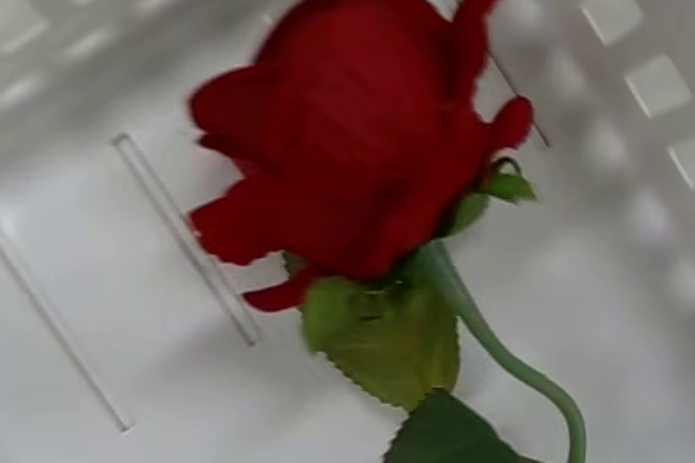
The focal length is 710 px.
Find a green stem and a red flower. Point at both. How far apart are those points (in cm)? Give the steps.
Green stem: pixel (433, 261), depth ≈ 20.2 cm
Red flower: pixel (345, 133), depth ≈ 14.5 cm
Offset in the image plane ≈ 3.5 cm
Depth offset = 20.2 - 14.5 = 5.7 cm
Distance = √(offset in the image plane² + depth offset²) = √(3.5² + 5.7²) = 6.7 cm
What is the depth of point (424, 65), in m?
0.146
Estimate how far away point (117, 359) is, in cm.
21.2
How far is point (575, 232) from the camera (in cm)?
21.9
